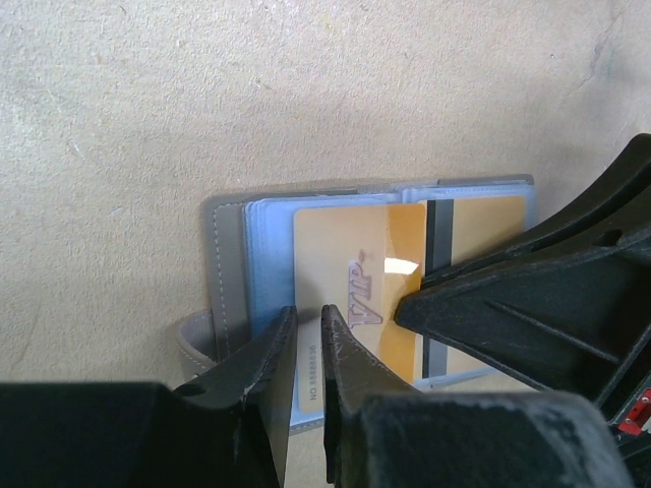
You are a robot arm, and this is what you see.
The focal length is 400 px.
Looking through the camera, the gold credit card at [358, 254] is about 6.1 inches away.
Measured left/right from the fingertips, the gold credit card at [358, 254] sits 0.8 inches to the right.
